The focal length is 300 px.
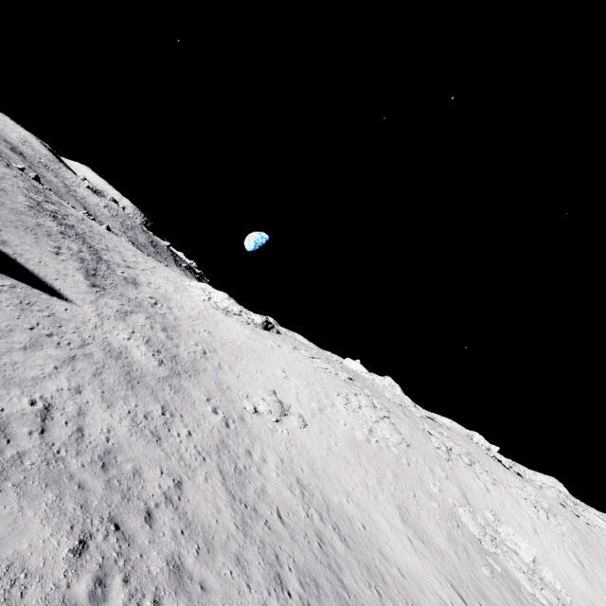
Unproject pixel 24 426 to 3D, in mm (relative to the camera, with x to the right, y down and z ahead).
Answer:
(-8053, 3568, 8750)

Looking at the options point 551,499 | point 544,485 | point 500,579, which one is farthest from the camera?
point 544,485

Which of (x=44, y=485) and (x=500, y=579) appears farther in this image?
(x=500, y=579)

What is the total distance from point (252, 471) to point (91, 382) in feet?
27.0

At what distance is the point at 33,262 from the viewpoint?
18.8 meters

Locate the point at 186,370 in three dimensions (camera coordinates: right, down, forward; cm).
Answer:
(-775, 449, 2009)

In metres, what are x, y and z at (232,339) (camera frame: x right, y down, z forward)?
(-7.42, 3.83, 31.86)

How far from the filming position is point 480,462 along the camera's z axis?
3503 centimetres

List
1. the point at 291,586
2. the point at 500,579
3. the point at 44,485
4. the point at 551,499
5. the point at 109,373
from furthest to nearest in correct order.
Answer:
the point at 551,499 > the point at 500,579 > the point at 109,373 > the point at 291,586 > the point at 44,485

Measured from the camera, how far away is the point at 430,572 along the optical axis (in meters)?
15.6

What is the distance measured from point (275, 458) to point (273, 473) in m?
1.42

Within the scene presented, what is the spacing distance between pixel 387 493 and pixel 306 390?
1094cm

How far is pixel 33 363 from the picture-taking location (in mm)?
11547

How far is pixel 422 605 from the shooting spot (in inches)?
507

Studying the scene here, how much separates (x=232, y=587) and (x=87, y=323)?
15.2 metres

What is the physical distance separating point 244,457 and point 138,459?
5.95 meters

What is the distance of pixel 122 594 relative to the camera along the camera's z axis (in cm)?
644

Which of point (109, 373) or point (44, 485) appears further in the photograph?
point (109, 373)

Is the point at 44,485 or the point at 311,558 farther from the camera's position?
the point at 311,558

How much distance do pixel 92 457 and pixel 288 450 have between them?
462 inches

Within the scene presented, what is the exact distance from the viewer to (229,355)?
89.6 ft

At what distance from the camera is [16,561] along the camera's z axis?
5.79 meters

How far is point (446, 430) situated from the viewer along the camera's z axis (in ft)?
130
